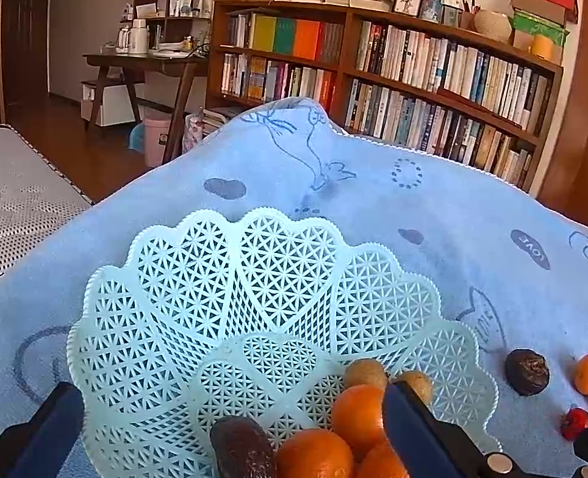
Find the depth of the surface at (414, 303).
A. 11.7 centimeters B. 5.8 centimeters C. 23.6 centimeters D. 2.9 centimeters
C
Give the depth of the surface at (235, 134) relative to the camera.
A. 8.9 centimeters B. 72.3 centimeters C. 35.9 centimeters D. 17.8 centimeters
C
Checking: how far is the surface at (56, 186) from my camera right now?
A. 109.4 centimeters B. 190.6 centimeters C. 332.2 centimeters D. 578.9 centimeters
A
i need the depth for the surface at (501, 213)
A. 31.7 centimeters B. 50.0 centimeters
B
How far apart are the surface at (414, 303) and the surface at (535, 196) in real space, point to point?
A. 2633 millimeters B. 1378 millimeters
B
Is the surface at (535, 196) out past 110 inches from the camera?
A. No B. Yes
A
